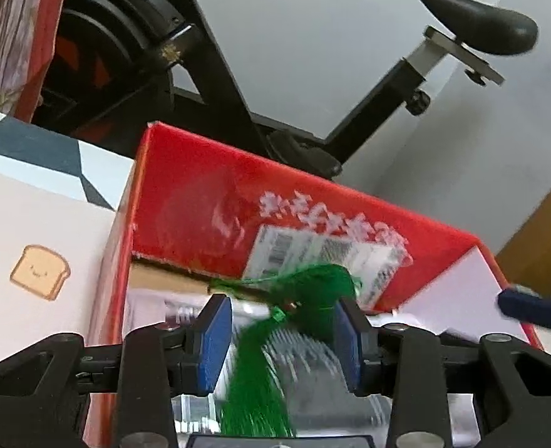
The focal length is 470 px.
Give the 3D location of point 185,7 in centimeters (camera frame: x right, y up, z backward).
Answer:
(-16.5, 39.1, -77.4)

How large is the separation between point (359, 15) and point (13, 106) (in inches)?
32.64

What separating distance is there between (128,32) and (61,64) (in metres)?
0.154

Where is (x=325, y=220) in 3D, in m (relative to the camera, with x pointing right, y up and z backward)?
(0.039, 0.003, -0.360)

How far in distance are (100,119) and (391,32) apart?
0.740 m

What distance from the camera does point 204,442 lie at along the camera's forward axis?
63 mm

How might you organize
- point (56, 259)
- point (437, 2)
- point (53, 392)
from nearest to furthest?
point (53, 392) → point (56, 259) → point (437, 2)

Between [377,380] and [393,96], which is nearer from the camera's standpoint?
[377,380]

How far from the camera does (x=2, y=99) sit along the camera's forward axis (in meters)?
0.565

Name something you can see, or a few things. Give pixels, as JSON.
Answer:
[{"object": "tassel", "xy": [257, 390]}]

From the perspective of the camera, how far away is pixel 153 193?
1.064ft

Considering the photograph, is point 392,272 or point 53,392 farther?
point 392,272

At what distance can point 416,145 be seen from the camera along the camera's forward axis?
125.4cm

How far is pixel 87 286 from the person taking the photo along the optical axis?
0.332 m

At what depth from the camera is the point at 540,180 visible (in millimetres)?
788

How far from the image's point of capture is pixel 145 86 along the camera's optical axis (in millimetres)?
824

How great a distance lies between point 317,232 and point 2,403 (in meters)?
0.312

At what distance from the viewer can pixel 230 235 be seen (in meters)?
0.356
